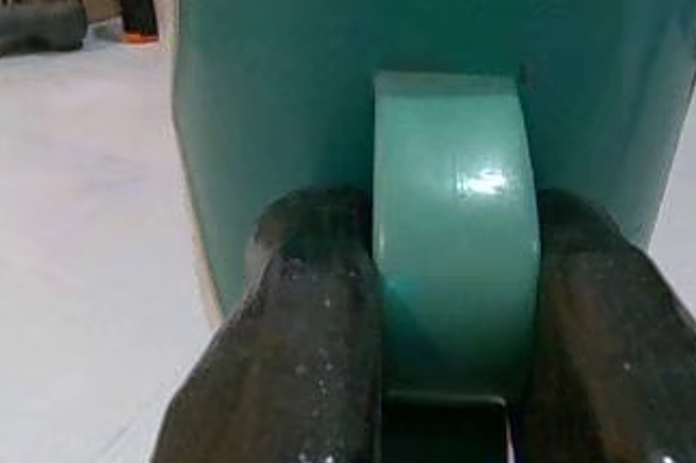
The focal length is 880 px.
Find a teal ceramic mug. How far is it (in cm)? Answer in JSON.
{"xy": [444, 5], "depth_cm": 8.4}
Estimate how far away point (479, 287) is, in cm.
7.4
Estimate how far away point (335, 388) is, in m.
0.062
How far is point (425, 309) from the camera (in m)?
0.074
